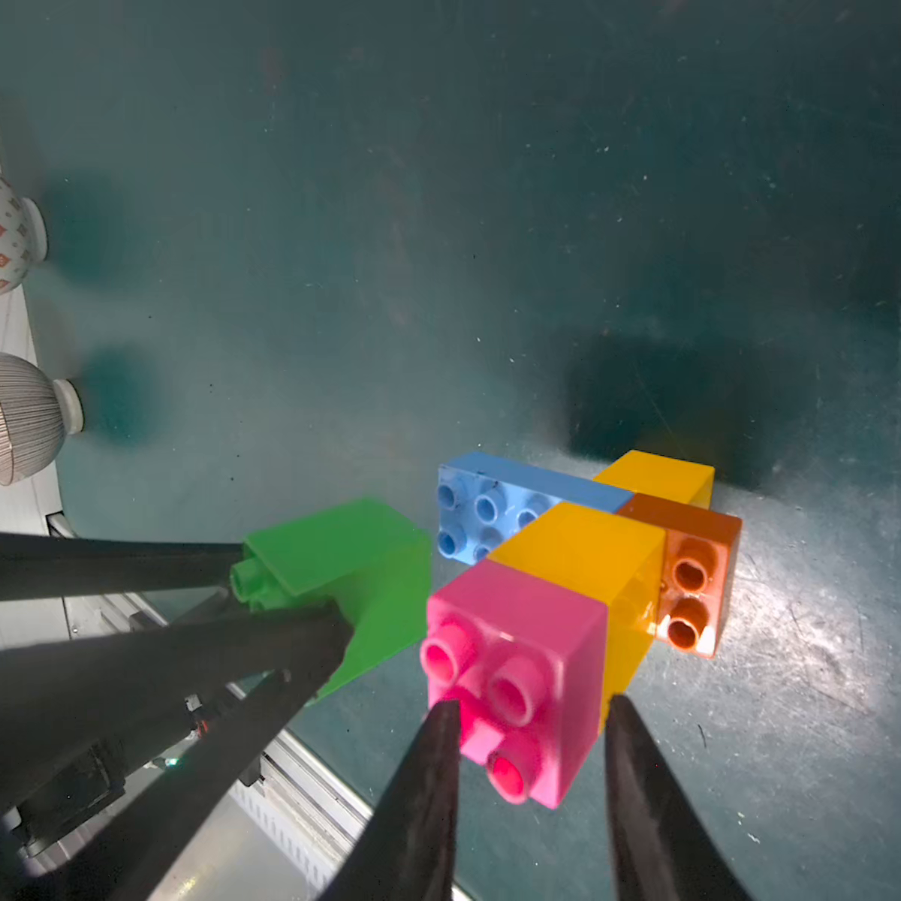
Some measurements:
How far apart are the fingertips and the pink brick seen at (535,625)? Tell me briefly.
Measured at the fingertips, my distance to the pink brick seen at (535,625) is 0.019 m.
